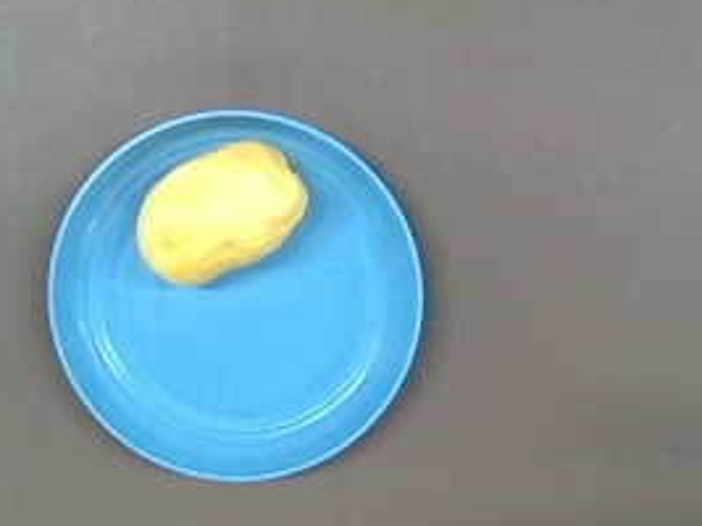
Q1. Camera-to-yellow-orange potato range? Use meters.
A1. 0.510m

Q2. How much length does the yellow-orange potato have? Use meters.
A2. 0.088m

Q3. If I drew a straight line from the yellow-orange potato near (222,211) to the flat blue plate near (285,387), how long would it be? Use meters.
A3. 0.110m

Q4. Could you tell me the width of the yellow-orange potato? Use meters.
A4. 0.058m

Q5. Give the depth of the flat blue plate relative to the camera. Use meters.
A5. 0.562m

